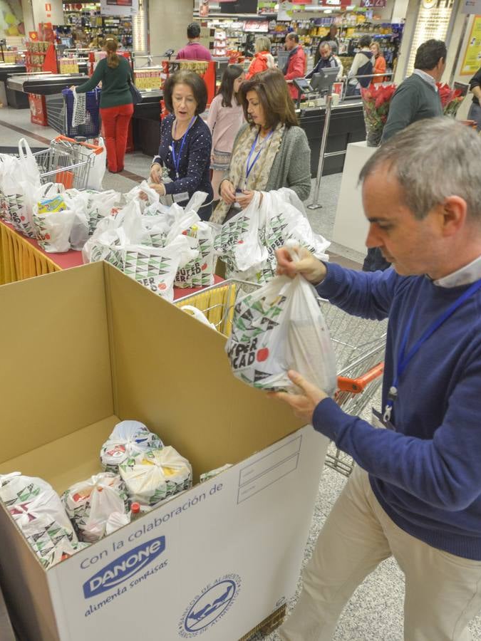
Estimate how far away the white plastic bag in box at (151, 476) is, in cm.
170.9
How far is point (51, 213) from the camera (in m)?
2.461
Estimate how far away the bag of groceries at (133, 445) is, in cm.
187.8
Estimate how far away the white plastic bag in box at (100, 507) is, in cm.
160.3
